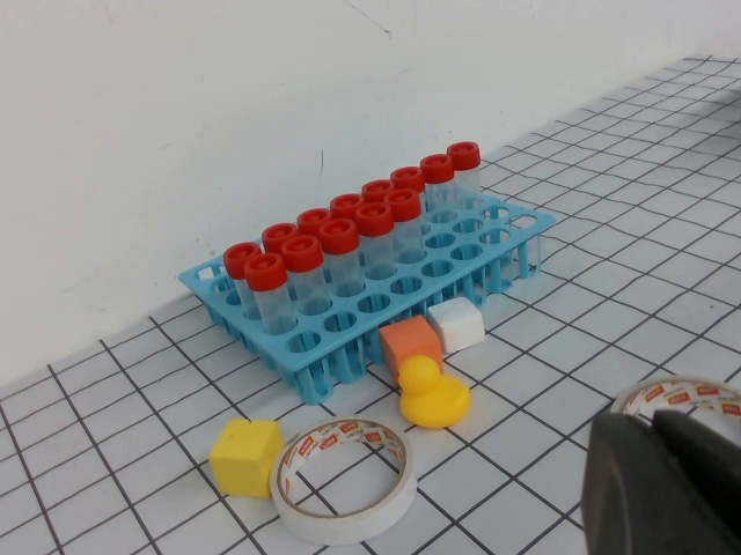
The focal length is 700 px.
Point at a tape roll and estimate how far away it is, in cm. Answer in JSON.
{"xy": [349, 528], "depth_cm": 39.5}
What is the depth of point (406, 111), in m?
0.754
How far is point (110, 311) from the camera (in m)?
0.629
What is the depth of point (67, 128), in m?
0.552
